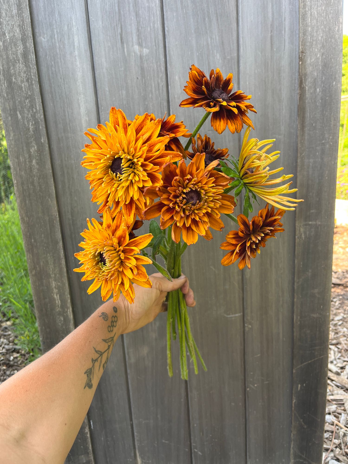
Quick check: width of the bouquet of flowers?
A: 26.4 cm
B: 17.0 cm
=> A
How far off is the bunch of green stems from whoever took this picture?
A: 30.0 cm
B: 54.0 cm
=> B
How wide does the hand have to open to take the green stem at pixel 168,334 (centimeters)?
=> 0.5 cm
What does the bicolor orange and brown flower at pixel 125,162 measure across?
A: 10.4 cm
B: 6.6 cm
C: 26.1 cm
D: 16.5 cm
=> A
